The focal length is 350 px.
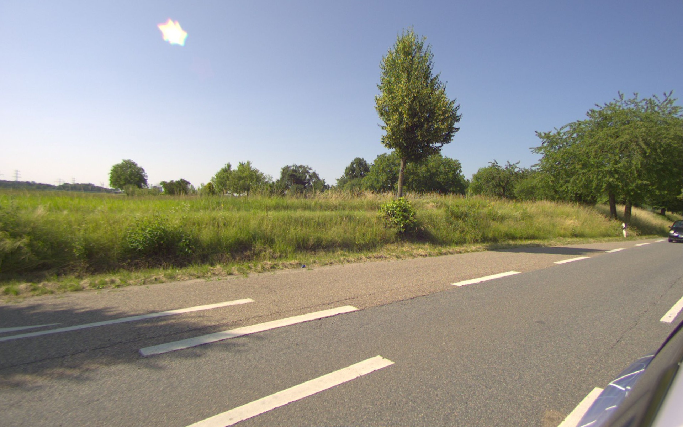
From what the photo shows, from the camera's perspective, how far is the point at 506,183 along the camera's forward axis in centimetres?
5744

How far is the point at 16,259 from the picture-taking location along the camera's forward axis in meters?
7.48

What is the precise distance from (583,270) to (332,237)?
24.8 ft

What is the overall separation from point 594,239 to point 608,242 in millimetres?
2025

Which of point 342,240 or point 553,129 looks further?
point 553,129

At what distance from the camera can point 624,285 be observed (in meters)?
7.61

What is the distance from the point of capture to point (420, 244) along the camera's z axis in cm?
1445

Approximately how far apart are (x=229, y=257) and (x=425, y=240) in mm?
8724

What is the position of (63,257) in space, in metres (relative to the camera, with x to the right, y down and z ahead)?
(-6.34, 1.07, 8.19)

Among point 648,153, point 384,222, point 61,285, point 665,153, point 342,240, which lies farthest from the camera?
point 648,153

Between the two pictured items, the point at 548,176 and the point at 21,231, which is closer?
the point at 21,231

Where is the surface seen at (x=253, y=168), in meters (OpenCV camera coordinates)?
(-11.84, -5.56, 49.81)

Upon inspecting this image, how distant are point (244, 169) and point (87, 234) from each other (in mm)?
41260

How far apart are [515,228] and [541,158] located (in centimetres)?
1838

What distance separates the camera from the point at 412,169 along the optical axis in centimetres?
6651

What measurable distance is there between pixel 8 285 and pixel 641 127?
3567 centimetres

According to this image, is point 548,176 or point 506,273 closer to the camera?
point 506,273

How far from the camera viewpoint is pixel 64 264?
26.4 ft

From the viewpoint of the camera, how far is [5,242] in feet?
23.9

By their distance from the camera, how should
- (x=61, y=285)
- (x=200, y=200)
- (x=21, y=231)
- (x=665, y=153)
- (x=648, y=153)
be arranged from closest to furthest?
(x=61, y=285) → (x=21, y=231) → (x=200, y=200) → (x=665, y=153) → (x=648, y=153)

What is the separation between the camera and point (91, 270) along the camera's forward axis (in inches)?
323

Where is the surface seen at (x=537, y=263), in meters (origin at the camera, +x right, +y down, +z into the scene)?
(6.25, 1.62, 10.99)

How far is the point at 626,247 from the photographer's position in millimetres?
16798
